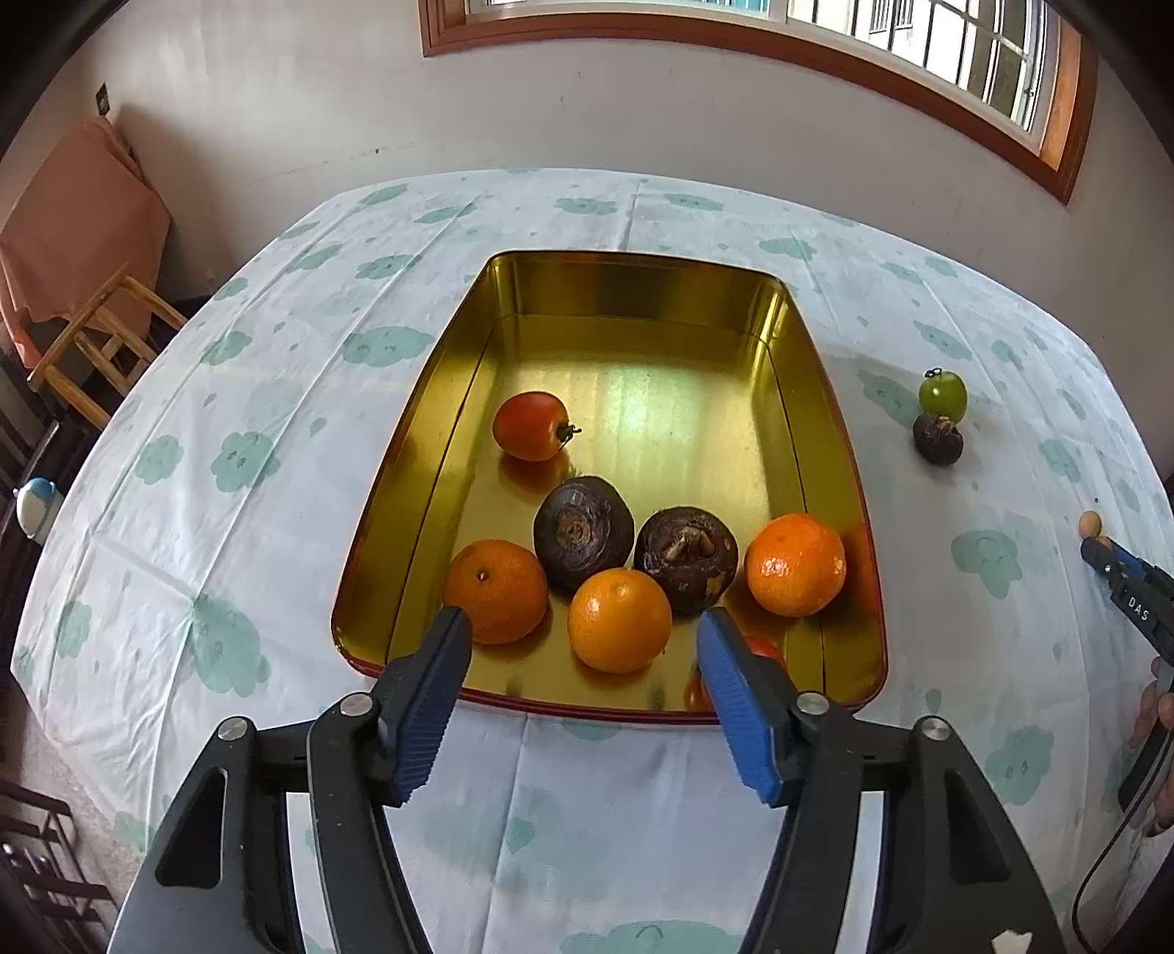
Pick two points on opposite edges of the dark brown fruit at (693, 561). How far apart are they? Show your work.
Physical size ≈ 3.8 cm
Edge pixels: (653, 515), (721, 594)
Size in pixels = √((721 − 653)² + (594 − 515)²) = 104 px
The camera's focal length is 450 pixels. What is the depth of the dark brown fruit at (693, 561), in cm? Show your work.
Depth = focal length × physical size ÷ size in pixels = 450 × 3.8 ÷ 104 = 16.4 cm
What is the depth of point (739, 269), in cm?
22.2
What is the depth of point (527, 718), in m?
0.146
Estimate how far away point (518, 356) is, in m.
0.247
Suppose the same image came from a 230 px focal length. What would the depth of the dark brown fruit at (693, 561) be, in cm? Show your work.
Depth = focal length × physical size ÷ size in pixels = 230 × 3.8 ÷ 104 = 8.4 cm
